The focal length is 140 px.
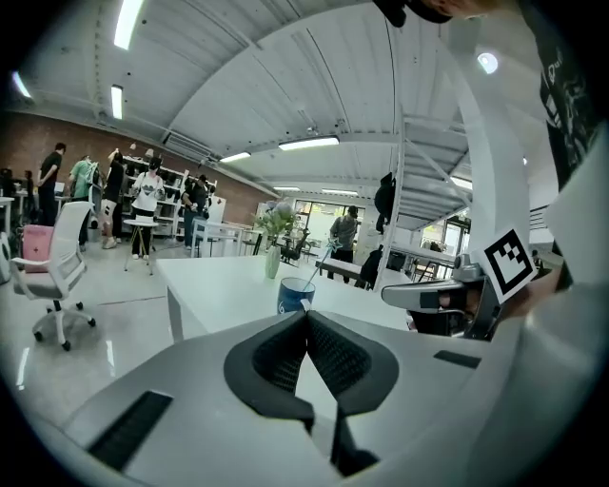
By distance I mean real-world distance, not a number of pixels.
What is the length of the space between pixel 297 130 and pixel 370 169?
9.315 ft

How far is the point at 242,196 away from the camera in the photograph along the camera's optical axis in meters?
6.466

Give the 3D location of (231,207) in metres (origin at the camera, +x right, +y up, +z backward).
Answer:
(-3.513, 1.677, -6.190)

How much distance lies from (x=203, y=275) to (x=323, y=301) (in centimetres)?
49.3

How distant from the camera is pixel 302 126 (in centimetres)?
312.0

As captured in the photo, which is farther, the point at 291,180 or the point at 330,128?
the point at 291,180

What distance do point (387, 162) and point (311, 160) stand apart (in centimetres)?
261.6

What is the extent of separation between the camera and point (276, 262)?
1.970ft

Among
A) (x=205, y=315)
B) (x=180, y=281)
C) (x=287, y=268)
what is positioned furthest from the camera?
(x=287, y=268)

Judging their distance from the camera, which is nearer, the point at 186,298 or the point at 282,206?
the point at 186,298

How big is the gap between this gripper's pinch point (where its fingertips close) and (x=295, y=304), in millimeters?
267

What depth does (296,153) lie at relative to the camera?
448.6 centimetres

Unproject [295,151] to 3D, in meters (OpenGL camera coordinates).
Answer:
(-0.375, 3.121, -4.374)

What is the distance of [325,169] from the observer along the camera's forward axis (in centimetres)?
536.1

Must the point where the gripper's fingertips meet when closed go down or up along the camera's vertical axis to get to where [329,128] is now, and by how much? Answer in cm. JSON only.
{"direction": "up", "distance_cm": 294.9}

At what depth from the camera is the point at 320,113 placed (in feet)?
8.329

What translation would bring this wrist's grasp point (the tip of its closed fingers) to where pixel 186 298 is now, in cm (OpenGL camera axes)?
(-35.0, -10.4, -21.6)

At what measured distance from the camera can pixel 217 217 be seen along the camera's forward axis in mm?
5833

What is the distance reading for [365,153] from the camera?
11.970 feet

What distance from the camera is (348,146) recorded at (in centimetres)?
355.7

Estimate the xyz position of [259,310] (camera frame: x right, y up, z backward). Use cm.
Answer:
(-13.7, -19.6, -38.3)

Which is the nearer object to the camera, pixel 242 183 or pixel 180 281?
pixel 180 281

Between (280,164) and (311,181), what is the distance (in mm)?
1550

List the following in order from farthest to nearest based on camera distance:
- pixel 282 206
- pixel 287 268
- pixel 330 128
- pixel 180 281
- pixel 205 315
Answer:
pixel 330 128, pixel 287 268, pixel 282 206, pixel 180 281, pixel 205 315

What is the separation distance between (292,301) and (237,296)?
0.206m

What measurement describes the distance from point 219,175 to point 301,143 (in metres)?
4.609

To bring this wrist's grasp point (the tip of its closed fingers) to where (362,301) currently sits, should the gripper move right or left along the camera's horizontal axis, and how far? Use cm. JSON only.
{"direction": "right", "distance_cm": 23.8}
